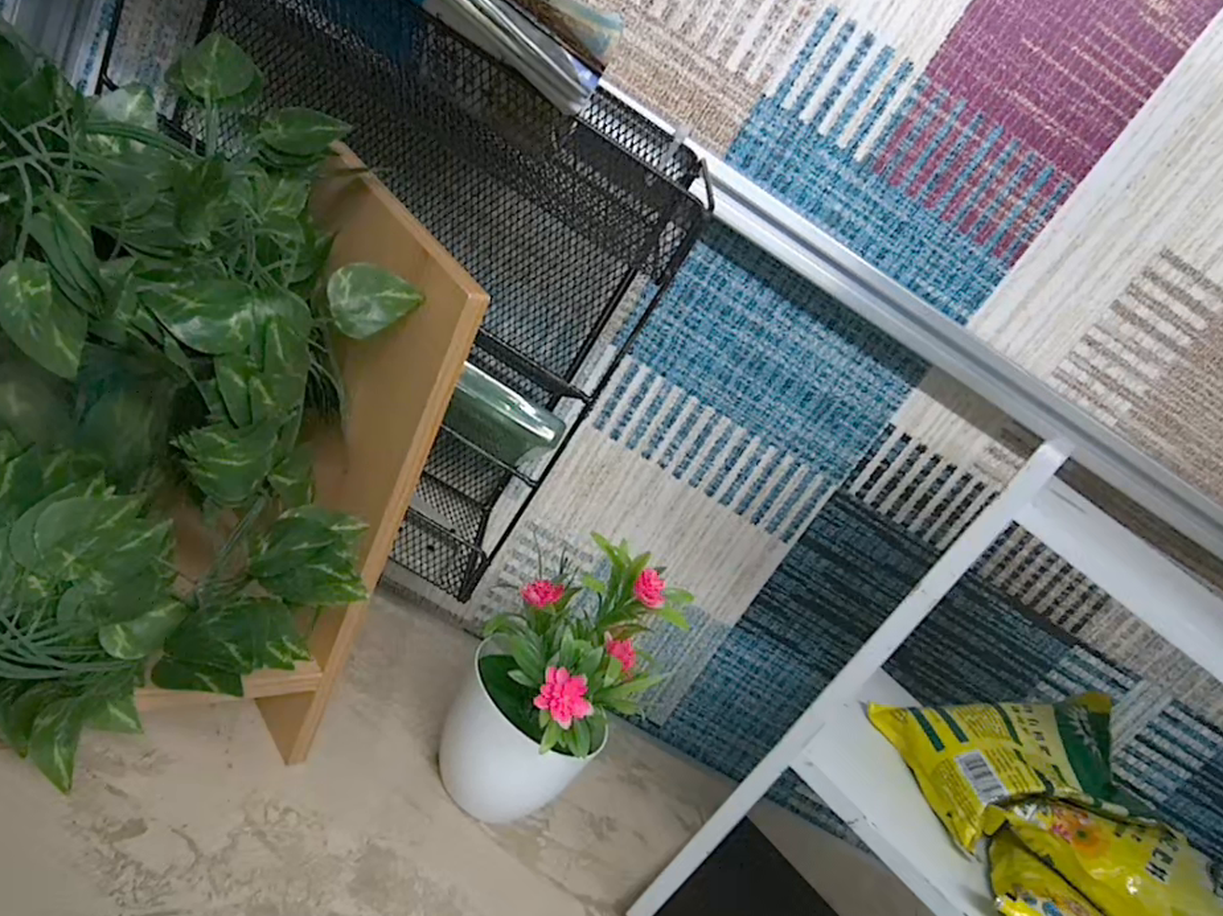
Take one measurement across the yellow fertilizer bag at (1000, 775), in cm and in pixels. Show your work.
Real span ≈ 11.7 cm
Opposite edges: (916, 780), (1110, 770)
Span in pixels = √((1110 - 916)² + (780 - 770)²) = 194 px
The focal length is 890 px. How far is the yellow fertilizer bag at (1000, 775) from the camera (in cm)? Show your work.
Depth = focal length × real span / span in pixels = 890 × 11.7 / 194 = 53.7 cm
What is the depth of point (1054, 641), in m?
0.724
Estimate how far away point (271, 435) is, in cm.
38.0
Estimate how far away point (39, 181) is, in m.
0.322
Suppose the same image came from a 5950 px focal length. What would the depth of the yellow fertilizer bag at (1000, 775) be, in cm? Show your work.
Depth = focal length × real span / span in pixels = 5950 × 11.7 / 194 = 358.8 cm
